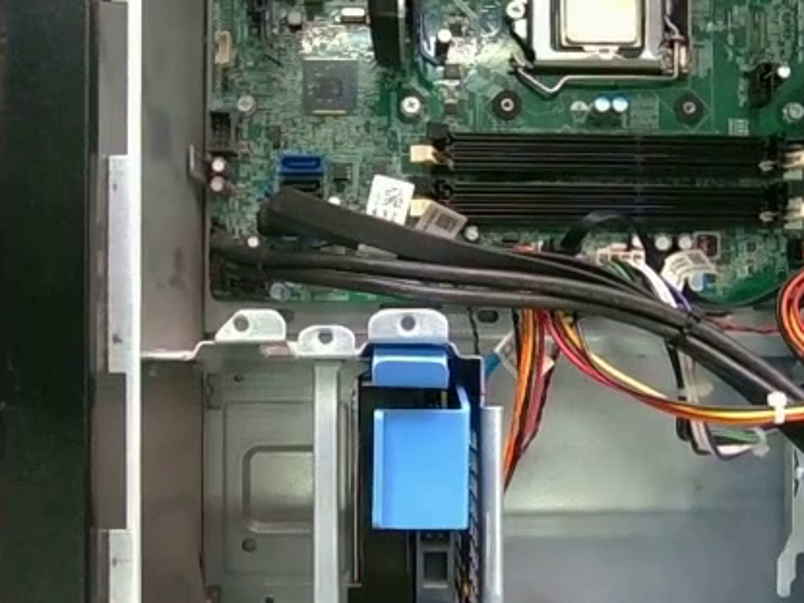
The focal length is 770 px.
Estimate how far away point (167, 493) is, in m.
0.265
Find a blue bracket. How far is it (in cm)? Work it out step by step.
Pixel: (423, 444)
Endpoints: (421, 346), (421, 530)
Size in the image = 530 − 346 = 184 px
Actual size ≈ 4.0 cm
Depth = focal length × actual size ÷ size in the image = 770 × 4.0 ÷ 184 = 16.7 cm
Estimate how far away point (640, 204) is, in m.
0.305
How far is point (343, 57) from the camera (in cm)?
30.9
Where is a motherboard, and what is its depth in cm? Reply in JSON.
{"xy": [458, 57], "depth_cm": 31.1}
